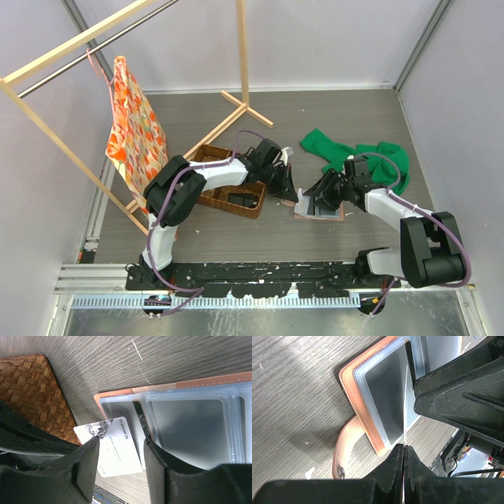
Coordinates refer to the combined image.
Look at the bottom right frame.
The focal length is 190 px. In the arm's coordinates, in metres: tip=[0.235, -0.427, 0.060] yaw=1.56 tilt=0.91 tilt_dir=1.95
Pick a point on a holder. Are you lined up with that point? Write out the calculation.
Holder: at (386, 382)
Spot straight below the gripper: (373, 430)
Gap right in the image ≈ 0.017 m
Gap up in the image ≈ 0.040 m
Image right, in the arm's axes = (cos(yaw), sin(yaw)) = (cos(1.56), sin(1.56)) = (0.011, 1.000)
Image up, in the arm's axes = (-sin(yaw), cos(yaw)) = (-1.000, 0.011)
Move = gap right × image right + gap up × image up = 0.017 × (0.011, 1.000) + 0.040 × (-1.000, 0.011) = (-0.040, 0.017) m
Goal = tip + move = (0.235, -0.427) + (-0.040, 0.017) = (0.195, -0.410) m
Distance to move = √((-0.040)² + 0.017²) = 0.043 m
Lined up (within 0.02 m)? 0.043 ≥ 0.02, so no
